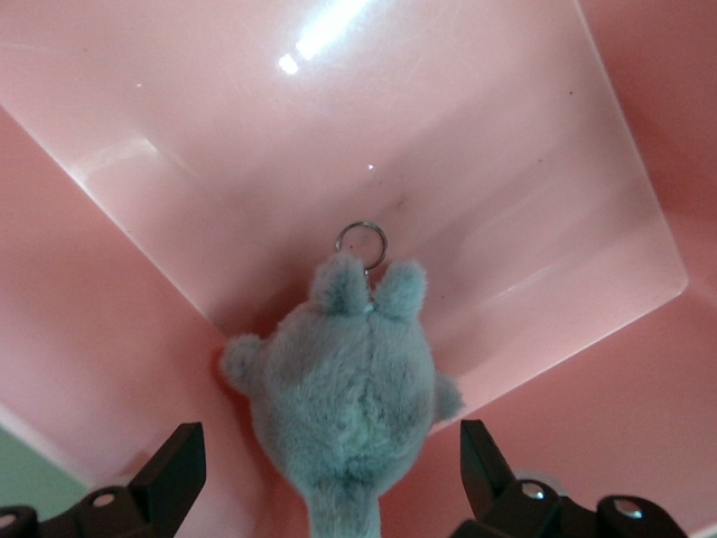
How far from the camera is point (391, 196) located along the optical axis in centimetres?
20.3

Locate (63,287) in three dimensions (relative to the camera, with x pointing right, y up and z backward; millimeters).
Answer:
(-111, -6, -160)

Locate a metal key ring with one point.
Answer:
(361, 240)

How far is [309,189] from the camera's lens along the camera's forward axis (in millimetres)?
199

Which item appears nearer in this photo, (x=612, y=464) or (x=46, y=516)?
(x=612, y=464)

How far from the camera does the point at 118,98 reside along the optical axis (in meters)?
0.179

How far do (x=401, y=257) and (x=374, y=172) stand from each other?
44 millimetres

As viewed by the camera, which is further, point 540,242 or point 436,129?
point 540,242

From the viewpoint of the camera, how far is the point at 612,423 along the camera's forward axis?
20.9 cm

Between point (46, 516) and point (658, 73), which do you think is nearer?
point (658, 73)

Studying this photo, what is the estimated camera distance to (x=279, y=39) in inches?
6.85

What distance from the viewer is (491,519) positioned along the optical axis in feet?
0.300

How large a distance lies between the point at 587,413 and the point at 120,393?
215 millimetres

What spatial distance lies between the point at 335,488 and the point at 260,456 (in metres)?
0.053

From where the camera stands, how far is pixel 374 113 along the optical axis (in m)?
0.188

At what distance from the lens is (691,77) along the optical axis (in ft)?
0.490

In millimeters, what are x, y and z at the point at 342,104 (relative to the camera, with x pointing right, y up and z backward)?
(-8, 71, -185)
